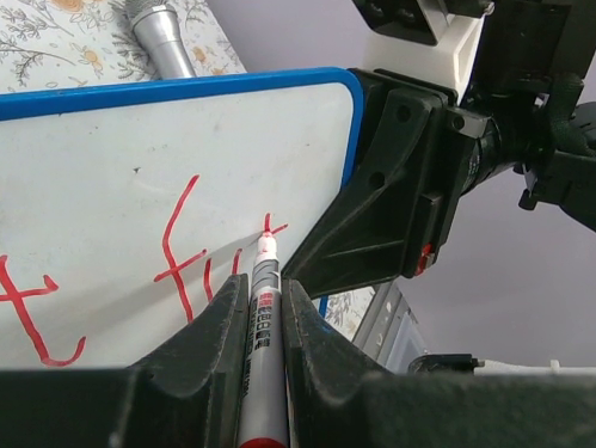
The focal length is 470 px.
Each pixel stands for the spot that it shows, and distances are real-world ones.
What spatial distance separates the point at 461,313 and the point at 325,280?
542 mm

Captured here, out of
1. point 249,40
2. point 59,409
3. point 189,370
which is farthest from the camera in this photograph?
point 249,40

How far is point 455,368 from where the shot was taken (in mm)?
443

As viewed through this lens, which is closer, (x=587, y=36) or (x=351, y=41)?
(x=587, y=36)

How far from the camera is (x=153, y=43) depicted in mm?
455

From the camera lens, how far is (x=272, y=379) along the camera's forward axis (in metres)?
0.10

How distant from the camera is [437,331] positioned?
2.445ft

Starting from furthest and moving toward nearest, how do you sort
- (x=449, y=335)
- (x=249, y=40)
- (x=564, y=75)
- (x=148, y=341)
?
(x=449, y=335)
(x=249, y=40)
(x=564, y=75)
(x=148, y=341)

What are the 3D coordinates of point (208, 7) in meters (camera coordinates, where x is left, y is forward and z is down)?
(0.120, 0.620, -0.288)

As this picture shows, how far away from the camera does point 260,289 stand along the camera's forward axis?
142 mm

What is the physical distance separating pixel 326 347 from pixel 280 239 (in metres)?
0.13

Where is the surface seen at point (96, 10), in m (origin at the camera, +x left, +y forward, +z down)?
(0.194, 0.439, -0.205)

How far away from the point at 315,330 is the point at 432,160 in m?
0.15

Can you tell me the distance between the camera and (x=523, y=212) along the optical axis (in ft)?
2.06

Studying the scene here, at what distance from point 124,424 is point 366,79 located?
21.7 cm

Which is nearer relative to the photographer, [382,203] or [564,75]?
[382,203]

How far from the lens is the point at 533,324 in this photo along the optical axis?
2.244 feet

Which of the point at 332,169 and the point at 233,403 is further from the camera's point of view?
the point at 332,169

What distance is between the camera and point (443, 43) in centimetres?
21.0

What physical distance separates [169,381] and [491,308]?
27.74 inches

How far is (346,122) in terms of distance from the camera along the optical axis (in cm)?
20.8

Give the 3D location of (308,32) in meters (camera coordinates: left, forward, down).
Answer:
(-0.014, 0.641, -0.259)

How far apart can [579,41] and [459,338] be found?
0.56 m
